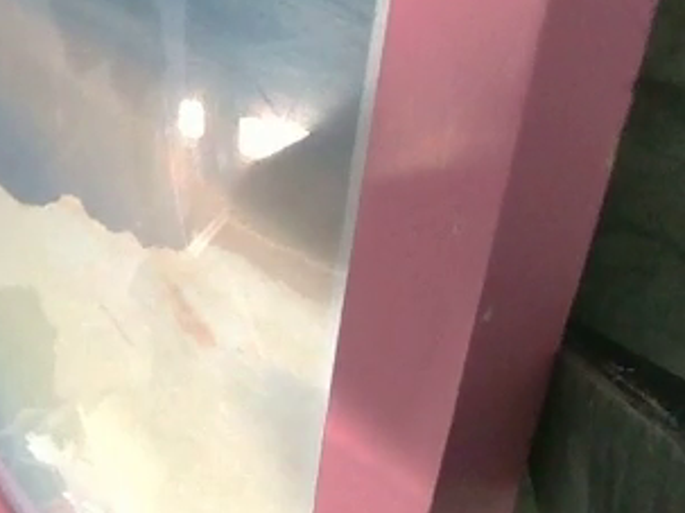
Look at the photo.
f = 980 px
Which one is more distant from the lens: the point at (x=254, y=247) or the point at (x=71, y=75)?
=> The point at (x=71, y=75).
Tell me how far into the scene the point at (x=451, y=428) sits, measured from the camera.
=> 127 mm.
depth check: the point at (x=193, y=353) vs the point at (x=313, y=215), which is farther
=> The point at (x=193, y=353).
